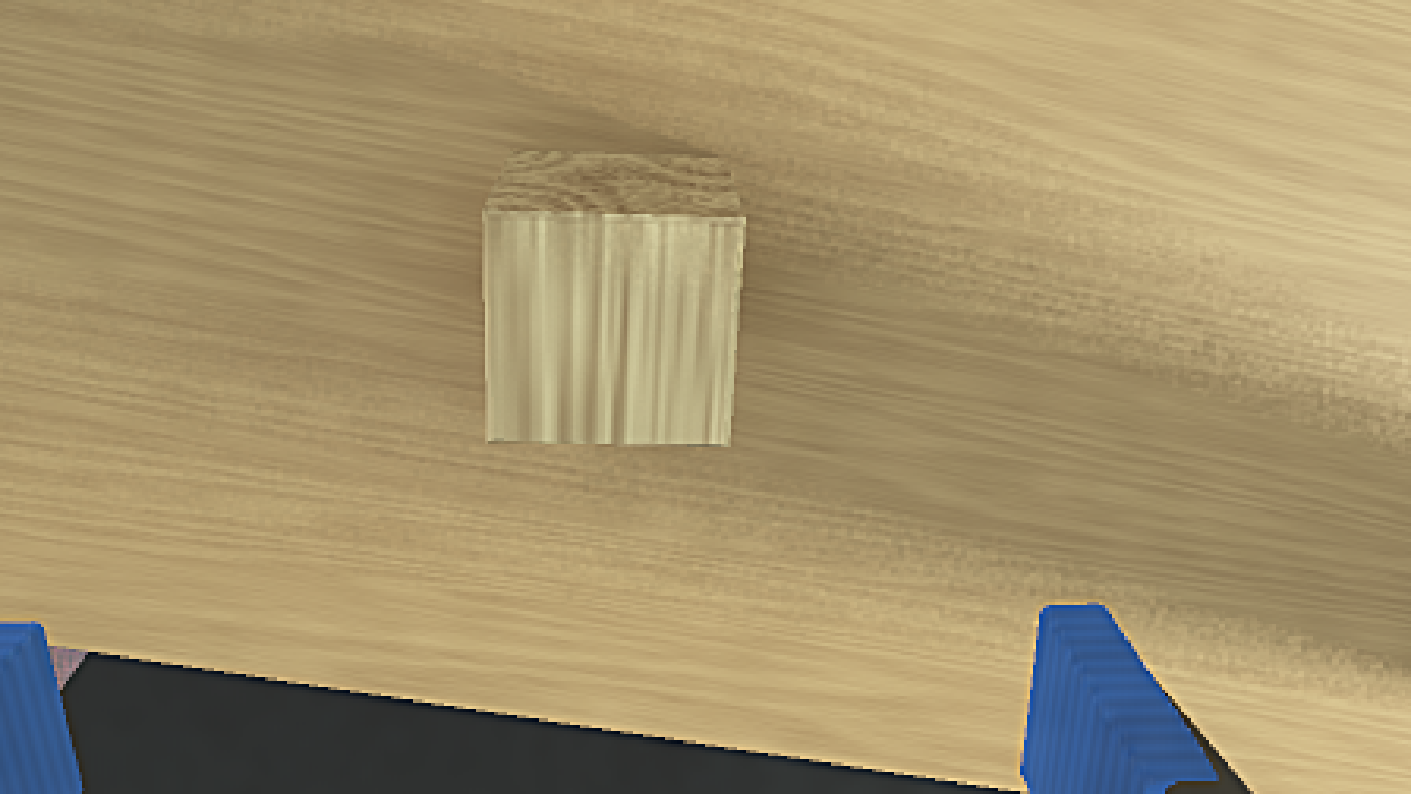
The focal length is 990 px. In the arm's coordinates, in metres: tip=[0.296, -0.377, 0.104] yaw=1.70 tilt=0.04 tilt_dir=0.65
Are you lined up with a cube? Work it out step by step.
Cube: pixel (612, 300)
Where the gripper would land: (593, 259)
Gap right in the picture ≈ 0.003 m
Gap up in the picture ≈ -0.008 m
Picture right, in the arm's axes = (cos(yaw), sin(yaw)) = (cos(1.70), sin(1.70)) = (-0.129, 0.992)
Picture up, in the arm's axes = (-sin(yaw), cos(yaw)) = (-0.992, -0.129)
Move = gap right × picture right + gap up × picture up = 0.003 × (-0.129, 0.992) + (-0.008) × (-0.992, -0.129) = (0.008, 0.004) m
Target = tip + move = (0.296, -0.377) + (0.008, 0.004) = (0.304, -0.373) m
Length of the move = √(0.008² + 0.004²) = 0.009 m
Lined up (within 0.02 m)? 0.009 < 0.02, so yes
